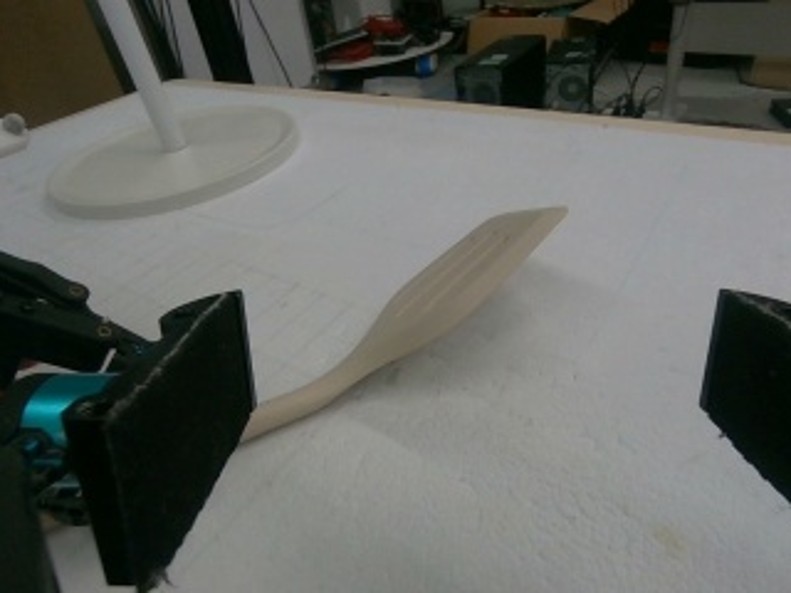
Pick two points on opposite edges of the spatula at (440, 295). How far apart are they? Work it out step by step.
Physical size ≈ 14.1 cm
Edge pixels: (278, 429), (548, 208)
Size in the image = √((548 - 278)² + (429 - 208)²) = 349 px
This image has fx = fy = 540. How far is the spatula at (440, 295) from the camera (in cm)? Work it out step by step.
Distance from the camera = focal length × physical size / size in the image = 540 × 14.1 / 349 = 21.8 cm
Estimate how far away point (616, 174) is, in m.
0.35
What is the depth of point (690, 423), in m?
0.19
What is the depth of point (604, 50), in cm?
244.8
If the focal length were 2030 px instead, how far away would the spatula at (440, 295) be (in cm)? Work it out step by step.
Distance from the camera = focal length × physical size / size in the image = 2030 × 14.1 / 349 = 82.0 cm
